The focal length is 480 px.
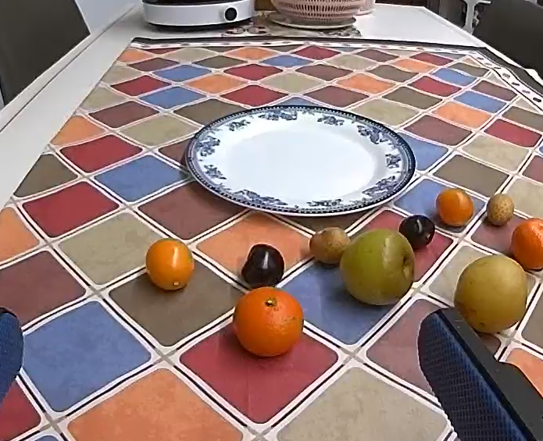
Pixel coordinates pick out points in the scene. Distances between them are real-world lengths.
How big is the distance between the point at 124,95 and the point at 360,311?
1.499ft

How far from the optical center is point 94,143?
0.49 metres

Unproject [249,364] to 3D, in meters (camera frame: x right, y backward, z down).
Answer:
(-0.011, -0.264, 0.082)

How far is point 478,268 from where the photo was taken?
274 millimetres

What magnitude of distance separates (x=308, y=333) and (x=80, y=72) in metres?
0.61

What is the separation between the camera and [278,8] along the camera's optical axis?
92.7 centimetres

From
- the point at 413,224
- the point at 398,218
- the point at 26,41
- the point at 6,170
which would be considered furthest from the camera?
the point at 26,41

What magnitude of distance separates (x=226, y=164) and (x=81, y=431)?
0.28m

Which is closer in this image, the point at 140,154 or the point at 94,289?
the point at 94,289

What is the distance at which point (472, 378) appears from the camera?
0.09 meters

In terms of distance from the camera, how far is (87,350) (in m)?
0.26

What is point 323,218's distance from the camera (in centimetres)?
38.4

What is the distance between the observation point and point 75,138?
19.41 inches

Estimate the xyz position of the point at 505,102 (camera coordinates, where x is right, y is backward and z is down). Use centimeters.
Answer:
(34.7, -63.0, -16.3)

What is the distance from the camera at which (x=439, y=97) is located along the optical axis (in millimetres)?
625

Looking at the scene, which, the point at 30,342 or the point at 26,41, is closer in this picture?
the point at 30,342

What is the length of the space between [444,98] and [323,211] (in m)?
0.36

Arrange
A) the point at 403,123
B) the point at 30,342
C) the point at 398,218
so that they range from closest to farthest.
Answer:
1. the point at 30,342
2. the point at 398,218
3. the point at 403,123

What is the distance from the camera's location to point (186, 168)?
44.5cm

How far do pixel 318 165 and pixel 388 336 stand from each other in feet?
0.69

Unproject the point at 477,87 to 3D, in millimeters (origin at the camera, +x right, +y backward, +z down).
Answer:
(326, -681, -199)

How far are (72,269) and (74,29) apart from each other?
0.93m

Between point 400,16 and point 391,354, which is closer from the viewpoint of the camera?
point 391,354
